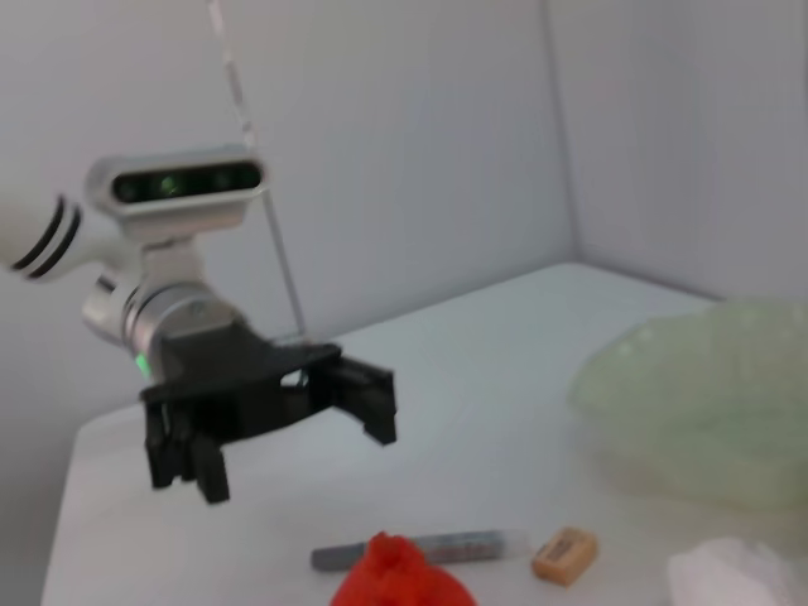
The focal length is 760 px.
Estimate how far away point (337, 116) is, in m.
0.857
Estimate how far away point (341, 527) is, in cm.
50.0
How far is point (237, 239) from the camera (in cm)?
85.6
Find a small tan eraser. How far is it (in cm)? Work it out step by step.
Location: (563, 553)
Edge pixels: (543, 579), (589, 533)
Size in pixels = √((589 − 543)² + (579 − 533)²) = 65 px
Real size ≈ 3.6 cm
Depth = focal length × real size ÷ size in pixels = 760 × 3.6 ÷ 65 = 42.1 cm
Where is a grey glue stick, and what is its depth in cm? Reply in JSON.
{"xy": [436, 547], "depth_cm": 43.7}
